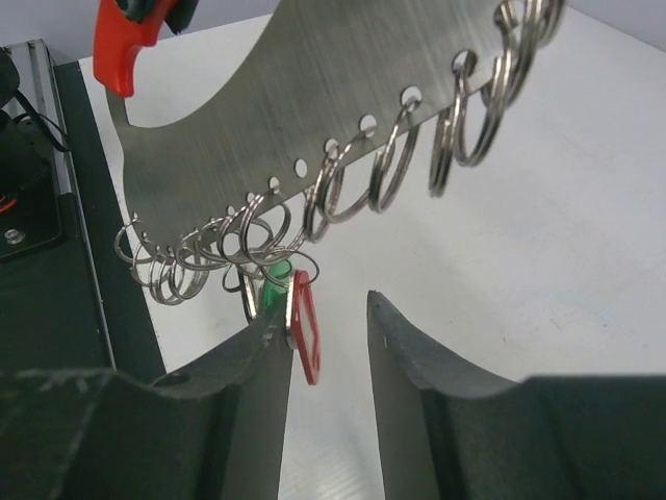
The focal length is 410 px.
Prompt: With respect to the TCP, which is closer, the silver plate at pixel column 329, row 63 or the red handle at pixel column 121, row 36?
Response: the silver plate

